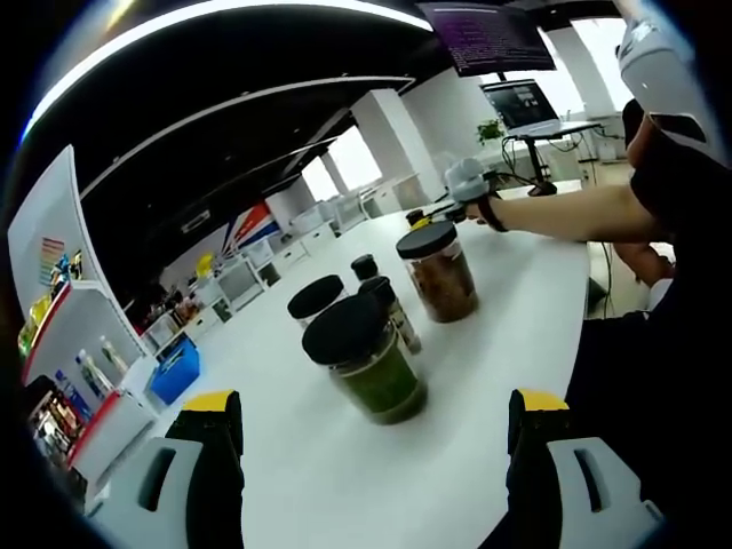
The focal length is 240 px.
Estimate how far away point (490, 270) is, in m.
0.389
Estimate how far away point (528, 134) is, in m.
0.615
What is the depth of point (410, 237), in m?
0.331
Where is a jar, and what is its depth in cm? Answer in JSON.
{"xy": [430, 251], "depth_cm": 28.4}
